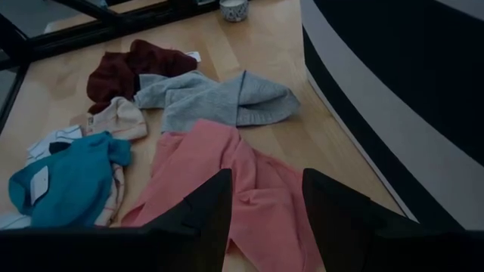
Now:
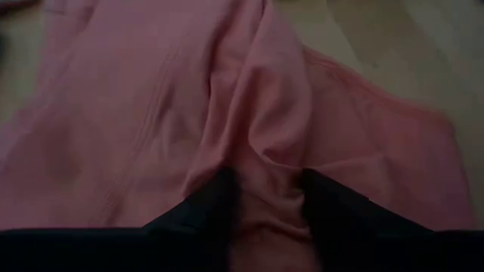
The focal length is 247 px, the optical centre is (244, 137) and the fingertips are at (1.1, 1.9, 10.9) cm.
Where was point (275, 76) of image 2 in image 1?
[240, 162]
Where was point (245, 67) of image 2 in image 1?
[231, 160]
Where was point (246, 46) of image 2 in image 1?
[232, 153]
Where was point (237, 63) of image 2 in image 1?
[229, 159]
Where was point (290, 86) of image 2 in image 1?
[246, 165]
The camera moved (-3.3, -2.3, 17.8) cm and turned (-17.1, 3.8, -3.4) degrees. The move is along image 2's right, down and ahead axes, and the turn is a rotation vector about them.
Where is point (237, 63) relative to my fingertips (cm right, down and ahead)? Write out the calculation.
In image 1: (229, 159)
Lens distortion: small
With the camera's turn undone = (229, 159) rotated by (17.1, -3.8, 3.4) degrees = (213, 83)
Parallax in x = 213 - 237 = -24 px
Pixels from centre = 213 - 244 = -31 px
Depth = (focal length * move right - pixels from centre * move ahead) / parallax = (247 * (-3.3) - (-31) * 17.8) / (-24) = (-815.1 - (-551.8)) / (-24) = -263.3 / (-24) = 11.0 cm
Right of the camera = (x - centre x) * depth / focal length = (237 - 244) * 11.0 / 247 = -0.3 cm
Down from the camera = (y - centre y) * depth / focal length = (63 - 137) * 11.0 / 247 = -3.3 cm
Offset = (right, down, depth) - fingertips = (-0.3, -3.3, 11.0) - (1.1, 1.9, 10.9) = (-1.4, -5.2, 0.1) cm
Between the fingers? no
